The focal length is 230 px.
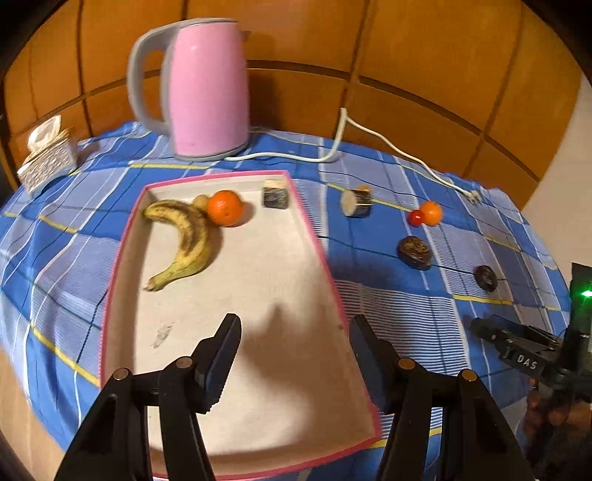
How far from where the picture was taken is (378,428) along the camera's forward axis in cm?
11.0

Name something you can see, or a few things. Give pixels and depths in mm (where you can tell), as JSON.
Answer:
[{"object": "pink kettle", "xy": [207, 89], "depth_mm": 236}, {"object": "pink-rimmed tray", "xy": [316, 246], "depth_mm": 204}, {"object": "tissue box", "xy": [46, 157]}, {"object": "spotted banana", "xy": [185, 237], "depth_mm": 197}, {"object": "dark block", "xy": [276, 197], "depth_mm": 249}]

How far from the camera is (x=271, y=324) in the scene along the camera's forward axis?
0.590 ft

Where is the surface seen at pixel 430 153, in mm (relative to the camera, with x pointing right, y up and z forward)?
(344, 265, 457)

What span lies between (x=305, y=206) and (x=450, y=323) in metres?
0.223

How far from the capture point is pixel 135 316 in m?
0.161

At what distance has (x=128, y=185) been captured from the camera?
0.279m

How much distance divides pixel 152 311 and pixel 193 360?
0.422ft

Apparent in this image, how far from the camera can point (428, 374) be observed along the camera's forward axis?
64 mm

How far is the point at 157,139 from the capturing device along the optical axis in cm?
37.6

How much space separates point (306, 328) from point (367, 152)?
40.8 centimetres

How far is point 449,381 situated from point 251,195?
274 millimetres

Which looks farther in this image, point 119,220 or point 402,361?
point 119,220

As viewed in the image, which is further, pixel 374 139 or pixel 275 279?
pixel 374 139

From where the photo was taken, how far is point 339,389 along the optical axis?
15.2cm

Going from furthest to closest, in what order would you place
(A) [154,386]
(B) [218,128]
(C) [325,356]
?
(B) [218,128] → (C) [325,356] → (A) [154,386]

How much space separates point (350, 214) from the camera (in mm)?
275

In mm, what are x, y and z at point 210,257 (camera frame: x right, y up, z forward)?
(-82, 0, 213)
